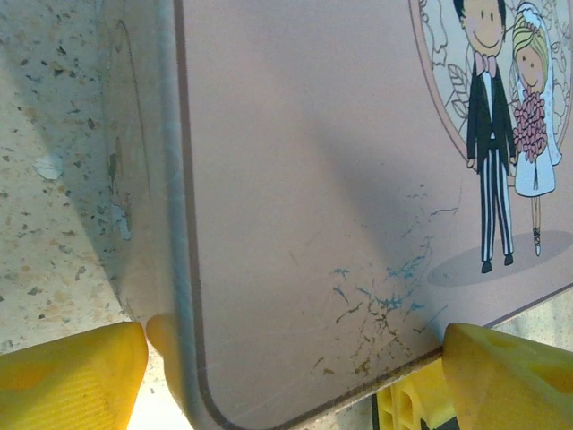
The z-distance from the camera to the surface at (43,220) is 4 inches.
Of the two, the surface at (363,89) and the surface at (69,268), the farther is the surface at (69,268).
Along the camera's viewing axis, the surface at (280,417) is 3 inches out.
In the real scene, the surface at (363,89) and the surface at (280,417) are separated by 3 inches, point to point.
